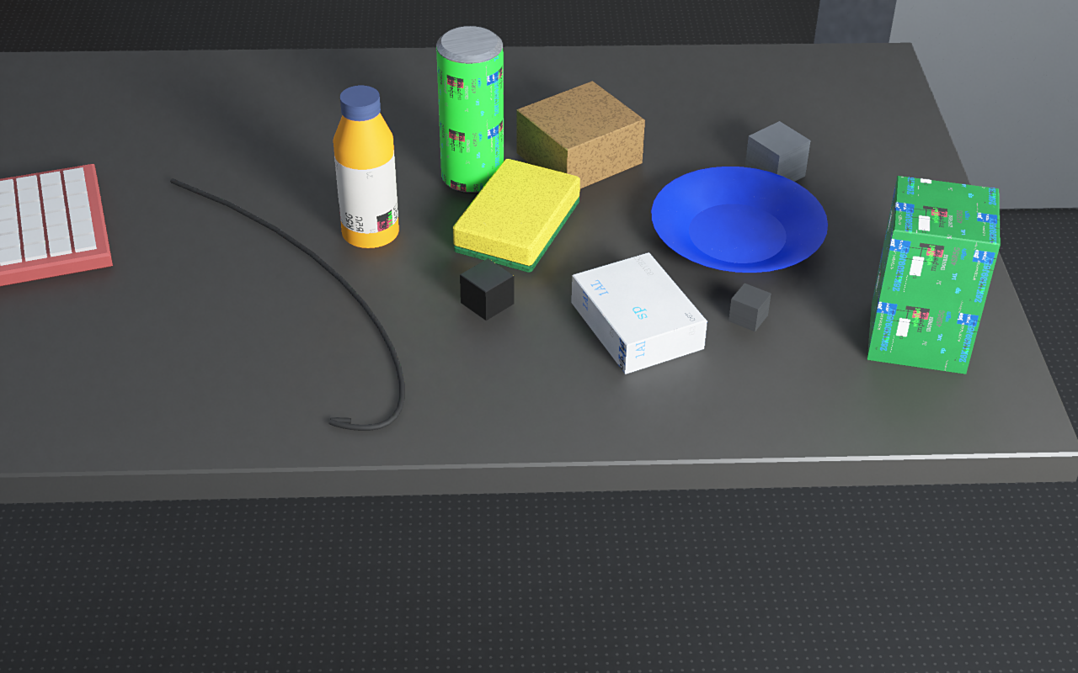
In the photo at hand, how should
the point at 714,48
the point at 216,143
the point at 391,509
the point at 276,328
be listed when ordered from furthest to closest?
1. the point at 391,509
2. the point at 714,48
3. the point at 216,143
4. the point at 276,328

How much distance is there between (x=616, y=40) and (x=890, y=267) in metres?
1.68

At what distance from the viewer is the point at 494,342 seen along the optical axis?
1.16m

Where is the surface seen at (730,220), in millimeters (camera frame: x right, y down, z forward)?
(157, -95, 1270)

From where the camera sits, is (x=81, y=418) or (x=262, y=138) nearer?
(x=81, y=418)

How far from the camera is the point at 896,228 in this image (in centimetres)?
107.1

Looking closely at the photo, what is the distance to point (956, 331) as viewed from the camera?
3.658 ft

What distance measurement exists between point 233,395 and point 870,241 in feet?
1.72

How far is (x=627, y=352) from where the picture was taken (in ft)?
3.68

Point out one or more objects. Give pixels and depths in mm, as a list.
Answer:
- bottle (365, 171): 1195 mm
- cube (487, 289): 1162 mm

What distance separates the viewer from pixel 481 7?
278.7cm

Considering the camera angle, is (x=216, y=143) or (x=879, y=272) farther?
(x=216, y=143)

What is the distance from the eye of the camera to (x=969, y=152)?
226.9cm

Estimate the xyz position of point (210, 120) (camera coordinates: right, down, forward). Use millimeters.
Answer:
(-293, -193, 1380)

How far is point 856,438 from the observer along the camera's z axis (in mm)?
1088

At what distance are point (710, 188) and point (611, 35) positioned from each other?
4.865 feet

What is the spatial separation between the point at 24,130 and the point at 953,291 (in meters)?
0.81

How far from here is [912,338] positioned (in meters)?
1.13
